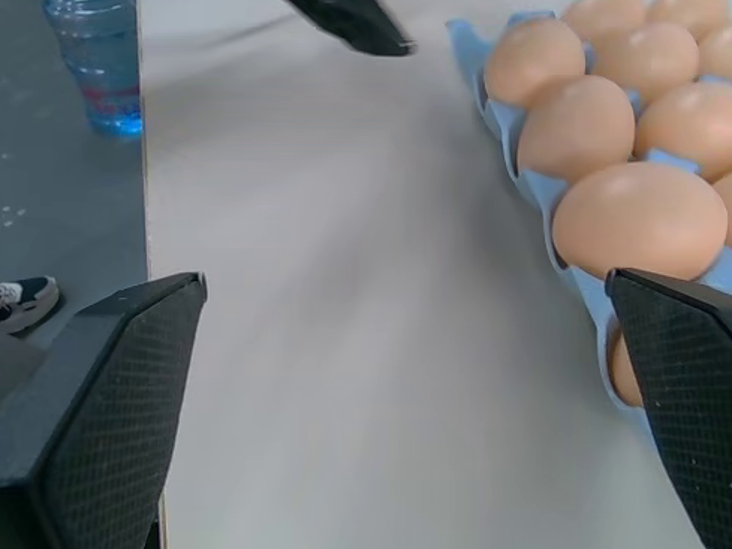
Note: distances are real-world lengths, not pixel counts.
- Find the distance between pixel (351, 142) and pixel (374, 371).
- 126 millimetres
- Can you estimate how far pixel (533, 123) is from pixel (463, 139)?
- 62 millimetres
- Estimate the distance from the camera to pixel (463, 139).
- 276 millimetres
- Tell me if pixel (445, 186) is beyond 100 millimetres from the camera. (Y/N)
- Y
- Which is closest to the camera between pixel (473, 434) and pixel (653, 361)?
- Pixel (653, 361)
